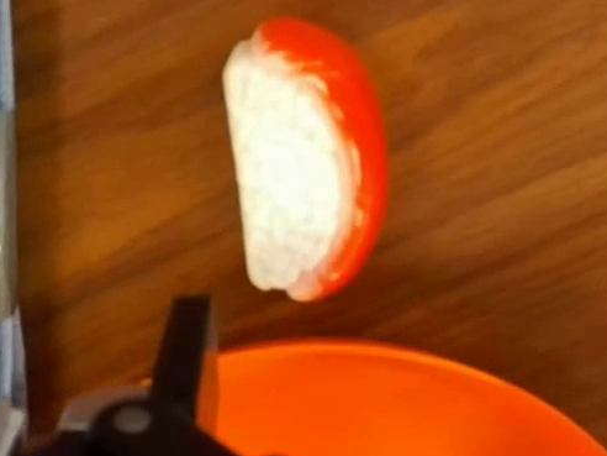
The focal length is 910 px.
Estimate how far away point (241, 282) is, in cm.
22.1
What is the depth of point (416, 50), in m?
0.202
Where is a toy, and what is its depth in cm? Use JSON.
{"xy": [310, 162], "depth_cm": 17.7}
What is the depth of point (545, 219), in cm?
21.6
